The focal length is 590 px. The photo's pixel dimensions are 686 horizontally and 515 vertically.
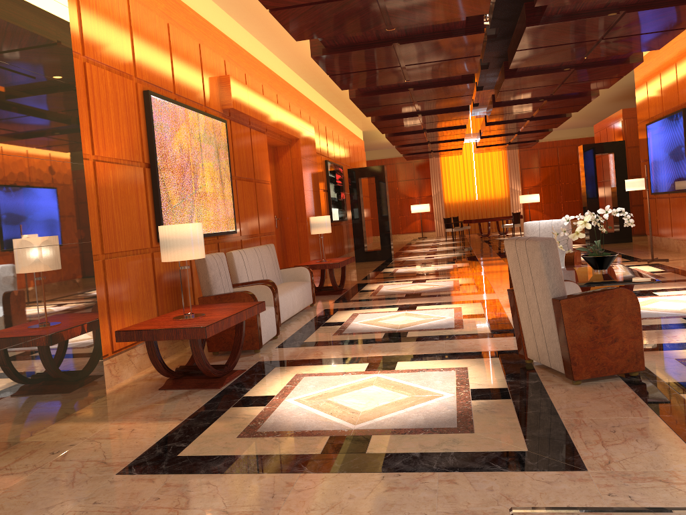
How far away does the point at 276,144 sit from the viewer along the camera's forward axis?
422 inches

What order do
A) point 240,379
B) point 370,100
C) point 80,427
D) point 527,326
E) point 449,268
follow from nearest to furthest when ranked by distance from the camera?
1. point 80,427
2. point 527,326
3. point 240,379
4. point 370,100
5. point 449,268

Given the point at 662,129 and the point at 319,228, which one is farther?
the point at 662,129

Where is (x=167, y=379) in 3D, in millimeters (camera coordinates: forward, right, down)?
(4760, -1405, 1165)

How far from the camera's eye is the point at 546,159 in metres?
25.8

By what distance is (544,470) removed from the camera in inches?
105

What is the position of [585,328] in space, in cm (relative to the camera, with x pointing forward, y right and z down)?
(379, 155, 60)

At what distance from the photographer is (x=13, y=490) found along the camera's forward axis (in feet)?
9.71

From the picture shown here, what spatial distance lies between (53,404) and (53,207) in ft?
4.42

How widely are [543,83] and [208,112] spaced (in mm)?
6332

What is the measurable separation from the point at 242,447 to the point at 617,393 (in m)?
2.25

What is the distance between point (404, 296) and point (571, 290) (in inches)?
169

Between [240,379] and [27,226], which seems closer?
[27,226]

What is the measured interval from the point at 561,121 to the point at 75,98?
14111 millimetres

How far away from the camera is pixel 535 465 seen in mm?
2721

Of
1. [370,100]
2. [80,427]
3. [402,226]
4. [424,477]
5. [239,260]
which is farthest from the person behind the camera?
[402,226]

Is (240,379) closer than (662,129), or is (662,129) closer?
(240,379)

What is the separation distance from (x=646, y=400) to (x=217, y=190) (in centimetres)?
514

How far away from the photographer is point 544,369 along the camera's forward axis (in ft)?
14.0

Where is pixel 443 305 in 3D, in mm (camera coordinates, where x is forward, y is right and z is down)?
(7487, 1272, 904)

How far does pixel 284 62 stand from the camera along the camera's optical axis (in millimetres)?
10991

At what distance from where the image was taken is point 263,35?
30.6ft

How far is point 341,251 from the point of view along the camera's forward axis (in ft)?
49.0
